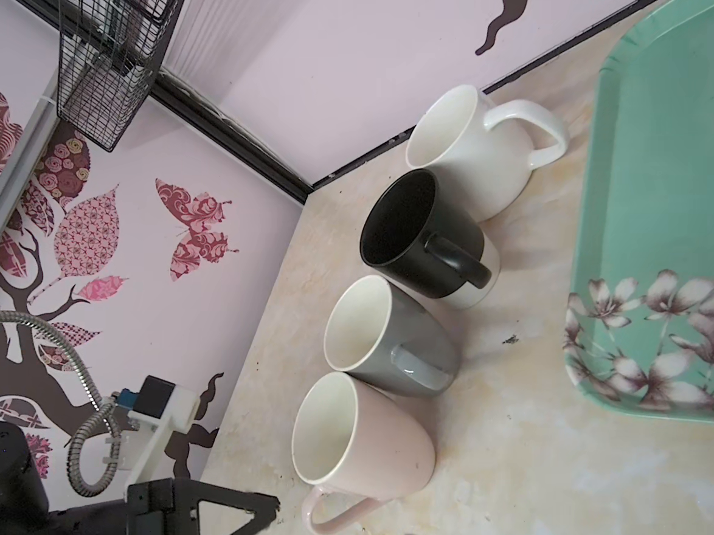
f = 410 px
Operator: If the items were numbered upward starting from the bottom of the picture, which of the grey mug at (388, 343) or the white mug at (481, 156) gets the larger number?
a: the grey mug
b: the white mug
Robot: b
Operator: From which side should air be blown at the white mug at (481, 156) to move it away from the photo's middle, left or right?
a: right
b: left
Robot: b
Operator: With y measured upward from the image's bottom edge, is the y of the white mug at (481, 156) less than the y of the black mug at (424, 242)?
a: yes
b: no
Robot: b
